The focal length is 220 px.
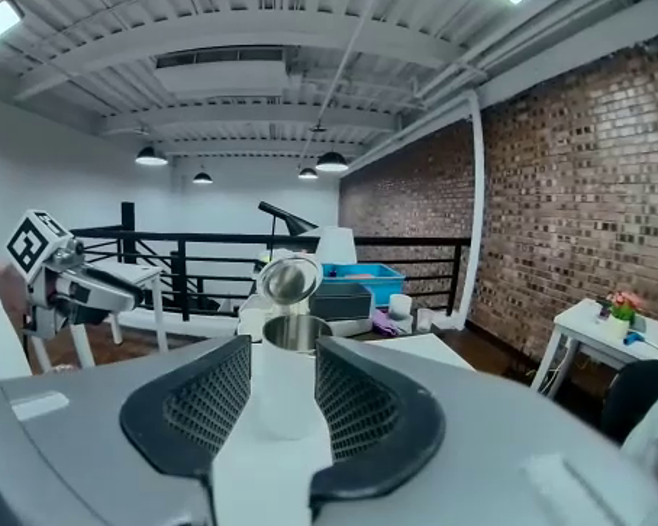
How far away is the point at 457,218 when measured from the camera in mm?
2585

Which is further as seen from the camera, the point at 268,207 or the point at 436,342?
the point at 268,207

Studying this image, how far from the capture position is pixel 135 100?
208.8 cm

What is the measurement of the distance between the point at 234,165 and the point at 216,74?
355.4 cm

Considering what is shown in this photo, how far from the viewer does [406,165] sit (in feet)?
11.584

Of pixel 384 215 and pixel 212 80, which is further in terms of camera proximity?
pixel 384 215

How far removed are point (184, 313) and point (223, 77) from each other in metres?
2.592

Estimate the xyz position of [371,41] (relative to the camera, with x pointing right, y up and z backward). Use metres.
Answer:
(0.479, 1.857, -1.355)

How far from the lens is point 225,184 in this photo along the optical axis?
4919 millimetres

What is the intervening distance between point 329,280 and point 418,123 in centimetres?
306.2

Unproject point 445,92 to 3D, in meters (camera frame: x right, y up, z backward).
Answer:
(1.398, 1.810, -1.943)

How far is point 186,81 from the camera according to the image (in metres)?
1.612

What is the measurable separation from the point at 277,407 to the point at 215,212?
5582mm

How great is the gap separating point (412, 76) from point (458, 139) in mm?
1004

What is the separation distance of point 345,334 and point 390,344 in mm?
161

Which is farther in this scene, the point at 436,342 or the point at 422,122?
the point at 422,122

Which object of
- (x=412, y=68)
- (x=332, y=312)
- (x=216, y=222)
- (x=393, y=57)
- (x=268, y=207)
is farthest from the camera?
(x=216, y=222)

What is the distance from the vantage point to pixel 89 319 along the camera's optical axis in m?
0.196

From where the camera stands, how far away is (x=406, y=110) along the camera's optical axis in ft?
10.803

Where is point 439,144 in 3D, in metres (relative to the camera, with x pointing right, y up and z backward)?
(1.592, 1.563, -2.698)

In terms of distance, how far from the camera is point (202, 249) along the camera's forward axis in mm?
4300

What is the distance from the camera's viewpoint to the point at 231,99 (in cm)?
273.1

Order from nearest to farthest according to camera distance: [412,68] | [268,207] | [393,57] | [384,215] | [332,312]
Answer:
[332,312] < [268,207] < [393,57] < [412,68] < [384,215]
